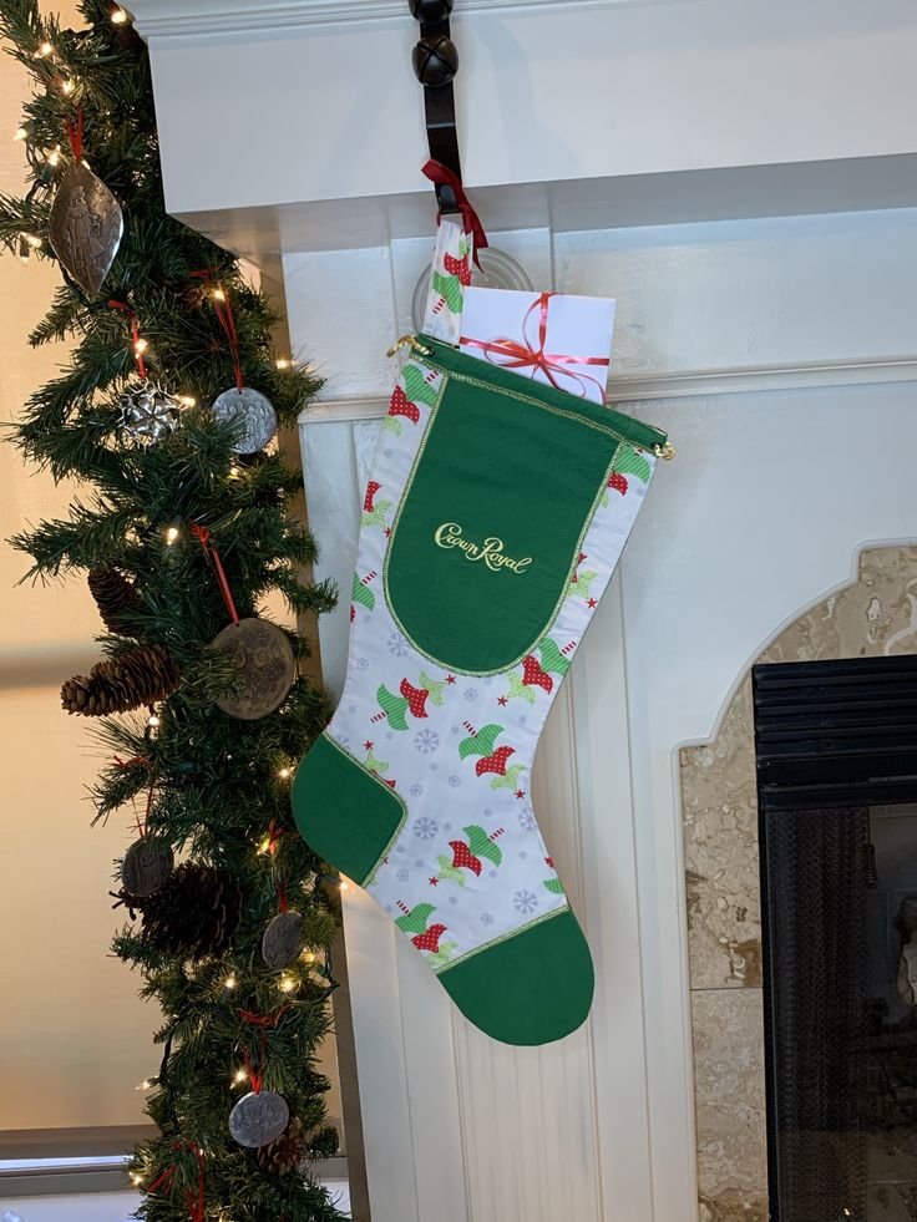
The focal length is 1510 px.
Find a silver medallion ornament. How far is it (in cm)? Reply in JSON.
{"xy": [85, 227], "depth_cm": 94.4}
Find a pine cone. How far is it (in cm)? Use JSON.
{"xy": [190, 912], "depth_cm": 101.8}
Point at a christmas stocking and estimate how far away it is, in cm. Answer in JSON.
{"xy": [474, 664], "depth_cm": 99.0}
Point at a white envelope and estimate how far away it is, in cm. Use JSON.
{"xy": [542, 336], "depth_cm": 96.7}
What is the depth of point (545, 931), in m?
1.015
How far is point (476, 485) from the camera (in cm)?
97.9
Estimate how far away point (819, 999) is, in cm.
114.4
